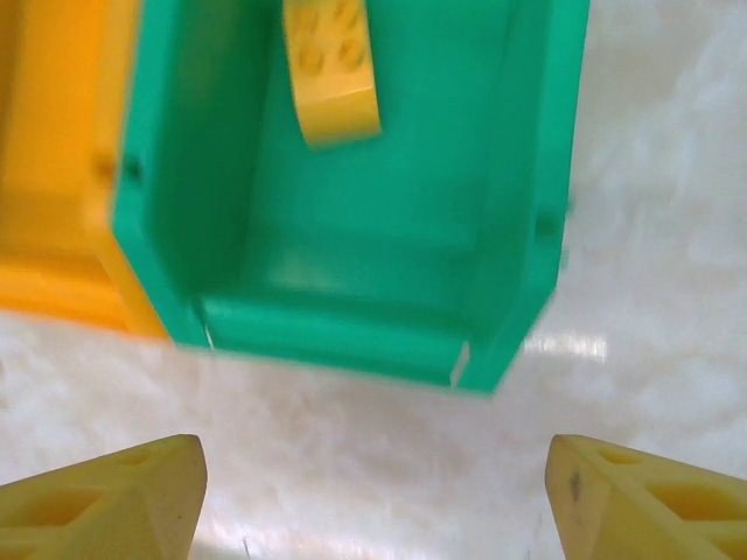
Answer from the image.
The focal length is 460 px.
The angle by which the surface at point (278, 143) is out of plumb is 86°.
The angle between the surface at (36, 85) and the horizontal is 2°.
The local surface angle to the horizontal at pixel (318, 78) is 12°.
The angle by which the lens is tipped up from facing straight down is 5°.
